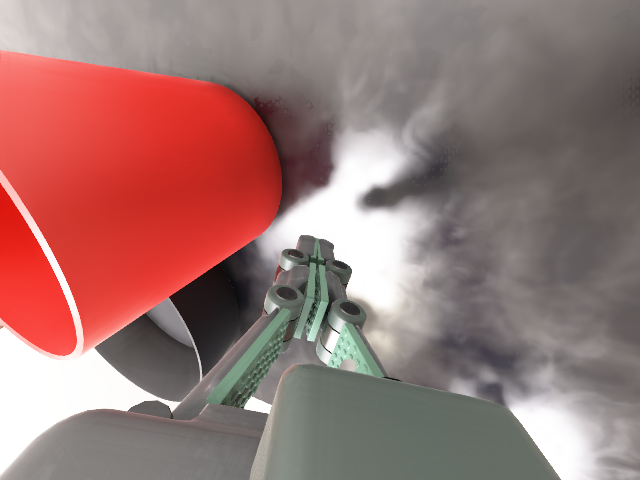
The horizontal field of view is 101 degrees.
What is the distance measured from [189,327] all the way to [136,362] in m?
0.229

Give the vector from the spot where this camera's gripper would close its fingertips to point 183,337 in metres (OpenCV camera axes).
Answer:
(-0.215, 0.141, 0.255)

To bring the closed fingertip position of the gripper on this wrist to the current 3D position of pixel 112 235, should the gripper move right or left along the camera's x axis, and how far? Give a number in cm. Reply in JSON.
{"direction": "left", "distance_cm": 8.5}

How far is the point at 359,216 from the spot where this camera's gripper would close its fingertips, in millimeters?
77

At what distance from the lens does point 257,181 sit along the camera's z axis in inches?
8.10

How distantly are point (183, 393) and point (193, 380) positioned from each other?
1.8 centimetres

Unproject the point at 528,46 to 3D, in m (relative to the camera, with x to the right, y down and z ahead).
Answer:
(0.116, -0.107, 0.147)

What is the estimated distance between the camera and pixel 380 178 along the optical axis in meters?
0.208

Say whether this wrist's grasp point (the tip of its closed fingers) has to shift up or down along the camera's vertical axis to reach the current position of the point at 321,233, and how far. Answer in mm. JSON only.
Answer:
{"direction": "up", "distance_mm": 22}

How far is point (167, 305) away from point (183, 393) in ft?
0.422

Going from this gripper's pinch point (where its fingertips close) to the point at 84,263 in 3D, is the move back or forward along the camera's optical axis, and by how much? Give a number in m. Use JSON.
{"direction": "back", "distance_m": 0.064}

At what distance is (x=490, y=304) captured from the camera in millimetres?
213

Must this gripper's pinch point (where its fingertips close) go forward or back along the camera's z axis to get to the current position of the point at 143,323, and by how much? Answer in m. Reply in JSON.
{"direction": "forward", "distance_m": 0.267}

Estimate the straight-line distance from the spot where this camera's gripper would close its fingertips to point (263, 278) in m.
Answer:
0.150

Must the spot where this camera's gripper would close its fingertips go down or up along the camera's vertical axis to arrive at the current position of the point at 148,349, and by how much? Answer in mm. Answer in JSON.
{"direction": "down", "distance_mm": 158}

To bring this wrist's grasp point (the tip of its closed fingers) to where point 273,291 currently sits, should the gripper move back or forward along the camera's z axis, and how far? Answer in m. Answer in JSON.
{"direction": "back", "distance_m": 0.062}

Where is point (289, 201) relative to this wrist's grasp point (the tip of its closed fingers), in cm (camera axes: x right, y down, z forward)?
(-2.4, -5.2, 7.8)

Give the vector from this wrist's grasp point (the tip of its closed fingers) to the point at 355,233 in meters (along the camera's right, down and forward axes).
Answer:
(0.037, -0.022, 0.064)

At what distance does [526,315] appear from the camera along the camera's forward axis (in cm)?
20.5

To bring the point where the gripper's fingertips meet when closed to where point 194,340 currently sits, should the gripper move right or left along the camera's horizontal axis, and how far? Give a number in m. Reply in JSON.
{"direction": "left", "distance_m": 0.121}
